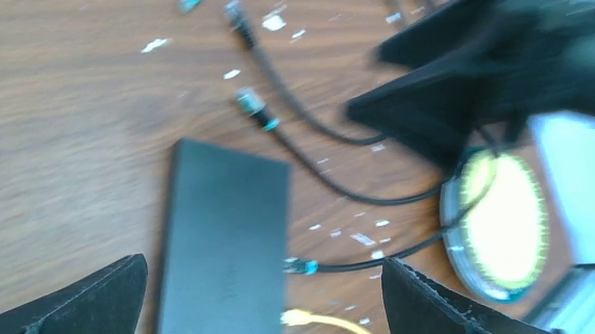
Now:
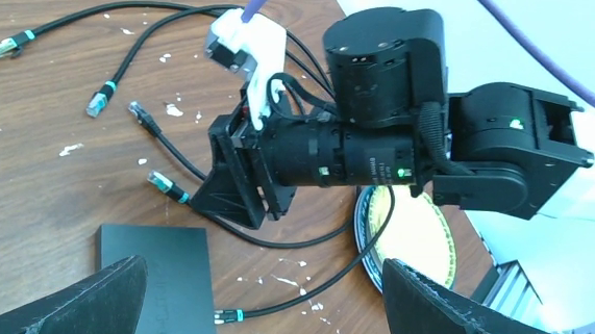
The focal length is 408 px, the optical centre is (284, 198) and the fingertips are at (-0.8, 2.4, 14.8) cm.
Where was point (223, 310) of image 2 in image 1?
[294, 259]
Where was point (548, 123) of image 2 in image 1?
out of view
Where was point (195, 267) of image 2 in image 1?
[272, 205]
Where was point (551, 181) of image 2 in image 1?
out of view
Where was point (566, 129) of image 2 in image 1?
out of view
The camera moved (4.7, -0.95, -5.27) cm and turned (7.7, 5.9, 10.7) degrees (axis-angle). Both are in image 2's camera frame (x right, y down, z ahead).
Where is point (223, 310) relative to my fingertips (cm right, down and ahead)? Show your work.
Match in image 1: (294, 259)
Lens distortion: small
Corrected for the turn = (294, 259) rotated by (-7.7, -5.9, -10.7) degrees = (269, 317)
Disparity in x = 269 - 223 = 46 px
Pixels from centre = 269 - 284 = -15 px
Depth = (focal length * move right - pixels from centre * move ahead) / disparity = (408 * 4.7 - (-15) * (-5.27)) / 46 = (1917.6 - 79.05) / 46 = 1838.55 / 46 = 40.0 cm
Right of the camera = (x - centre x) * depth / focal length = (223 - 284) * 40.0 / 408 = -6.0 cm
Down from the camera = (y - centre y) * depth / focal length = (310 - 198) * 40.0 / 408 = 11.0 cm
Offset = (right, down, depth) - fingertips = (-6.0, 11.0, 40.0) - (-0.8, 2.4, 14.8) = (-5.2, 8.6, 25.2) cm
Between the fingers? no
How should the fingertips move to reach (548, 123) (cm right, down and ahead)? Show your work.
Match in image 1: out of view, so can't triangulate
Depth by eye: about 26.6 cm
Right of the camera: about 17.5 cm
Down from the camera: about -5.0 cm
Offset = (right, down, depth) - fingertips = (17.5, -5.0, 26.6) - (-0.8, 2.4, 14.8) = (18.3, -7.4, 11.8) cm
Between the fingers? no
